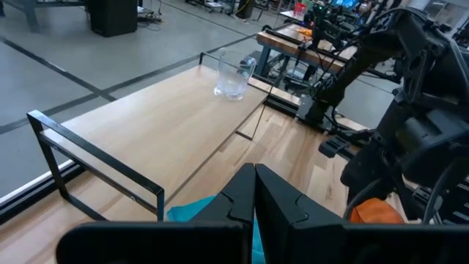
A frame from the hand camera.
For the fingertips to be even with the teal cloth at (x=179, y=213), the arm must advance 23.8 centimetres.
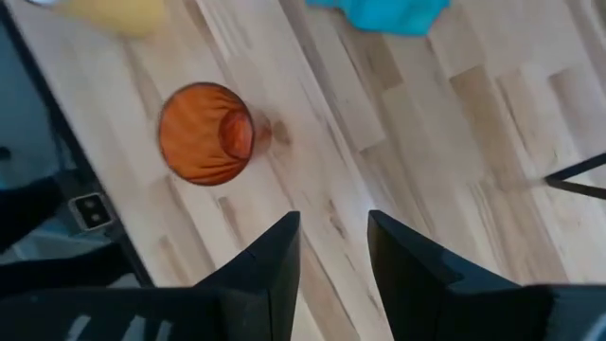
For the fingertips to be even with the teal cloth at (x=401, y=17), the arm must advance 26.8 centimetres.
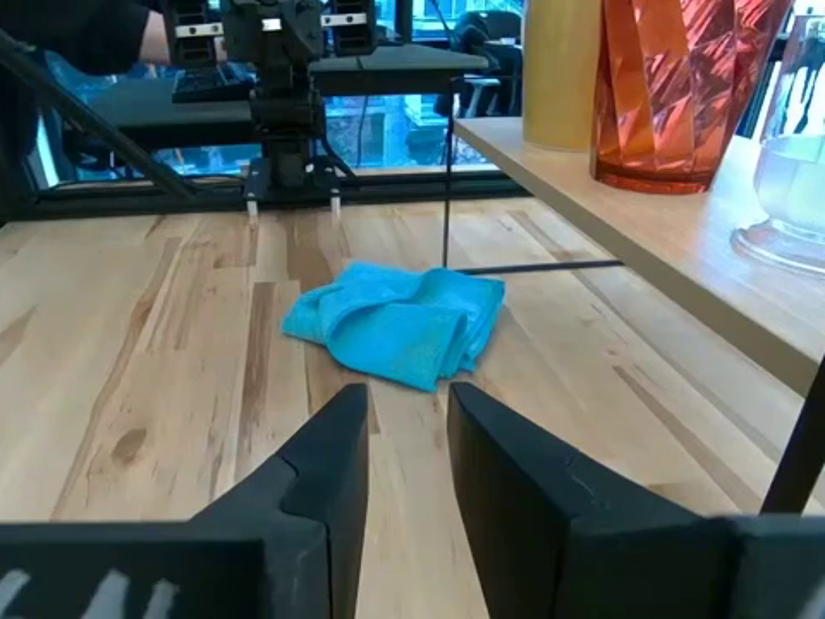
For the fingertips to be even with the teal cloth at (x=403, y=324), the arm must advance 28.8 centimetres.
